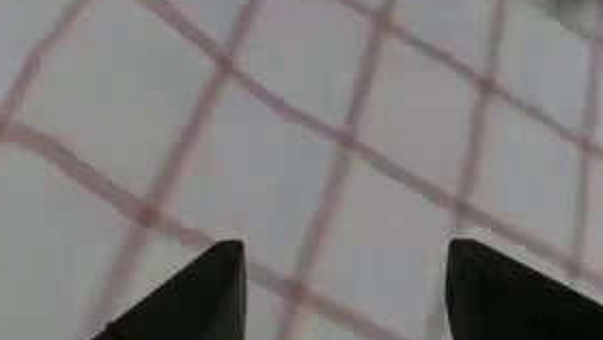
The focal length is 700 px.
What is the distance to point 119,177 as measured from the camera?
0.766 ft

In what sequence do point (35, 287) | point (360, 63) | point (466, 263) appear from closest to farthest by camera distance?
point (466, 263) < point (35, 287) < point (360, 63)

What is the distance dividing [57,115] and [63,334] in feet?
0.240

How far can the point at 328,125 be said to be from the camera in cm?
27.7

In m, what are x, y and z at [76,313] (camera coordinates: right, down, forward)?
(-0.069, 0.044, 0.212)

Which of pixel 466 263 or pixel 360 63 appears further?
pixel 360 63

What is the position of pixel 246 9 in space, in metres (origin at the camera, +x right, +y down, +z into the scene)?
(-0.023, -0.065, 0.283)

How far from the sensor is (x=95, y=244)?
0.728 ft

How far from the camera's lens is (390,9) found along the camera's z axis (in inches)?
12.47

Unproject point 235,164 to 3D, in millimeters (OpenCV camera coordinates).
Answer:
(-24, -2, 253)

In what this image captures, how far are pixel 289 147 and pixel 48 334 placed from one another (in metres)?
0.109

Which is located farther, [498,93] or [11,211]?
[498,93]

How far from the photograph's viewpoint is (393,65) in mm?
304

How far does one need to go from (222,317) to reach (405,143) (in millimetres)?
216

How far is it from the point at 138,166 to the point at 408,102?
0.398 ft

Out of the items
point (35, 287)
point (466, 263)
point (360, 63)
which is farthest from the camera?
point (360, 63)

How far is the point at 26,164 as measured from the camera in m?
0.222

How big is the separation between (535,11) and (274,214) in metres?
0.194

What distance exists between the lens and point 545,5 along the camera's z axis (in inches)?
14.31

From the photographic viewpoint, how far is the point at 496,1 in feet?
1.145

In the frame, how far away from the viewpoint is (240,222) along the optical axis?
0.806 ft

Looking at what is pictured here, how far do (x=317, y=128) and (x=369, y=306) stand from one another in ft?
0.235
